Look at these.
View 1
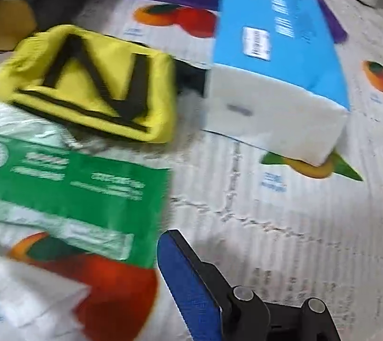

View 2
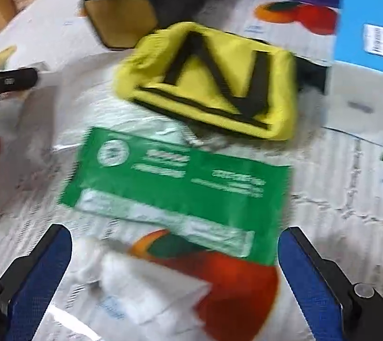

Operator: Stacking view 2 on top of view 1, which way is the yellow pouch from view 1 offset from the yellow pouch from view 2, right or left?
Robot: left
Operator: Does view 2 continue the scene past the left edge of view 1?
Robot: yes
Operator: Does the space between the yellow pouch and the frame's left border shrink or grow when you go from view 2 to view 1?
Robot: shrink
